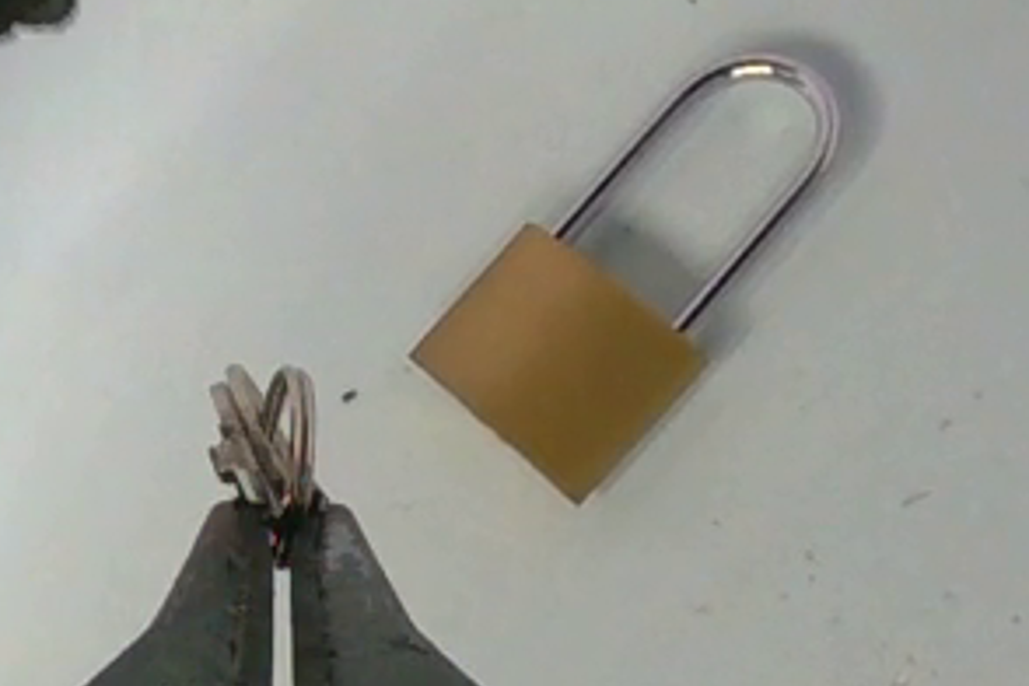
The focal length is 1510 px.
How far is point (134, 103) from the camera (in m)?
0.46
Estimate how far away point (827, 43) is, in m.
0.36
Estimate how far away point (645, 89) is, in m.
0.38
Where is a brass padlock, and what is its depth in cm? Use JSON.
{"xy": [554, 355], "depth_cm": 35.1}
